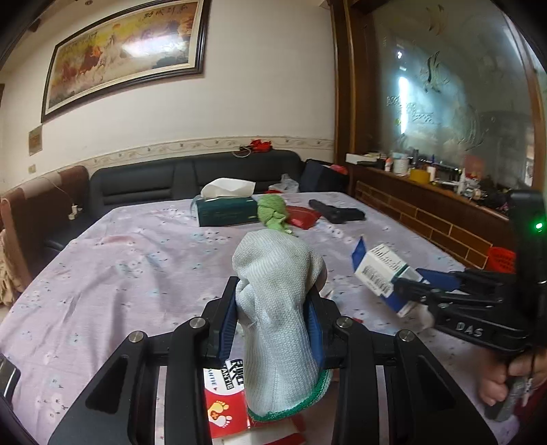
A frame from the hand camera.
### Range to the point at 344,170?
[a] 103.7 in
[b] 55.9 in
b

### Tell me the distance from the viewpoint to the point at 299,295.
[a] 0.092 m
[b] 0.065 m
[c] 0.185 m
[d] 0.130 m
a

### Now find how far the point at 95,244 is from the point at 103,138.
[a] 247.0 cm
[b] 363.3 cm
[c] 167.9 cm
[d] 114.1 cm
c

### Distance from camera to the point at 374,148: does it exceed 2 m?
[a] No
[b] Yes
a

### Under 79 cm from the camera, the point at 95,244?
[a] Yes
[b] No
a

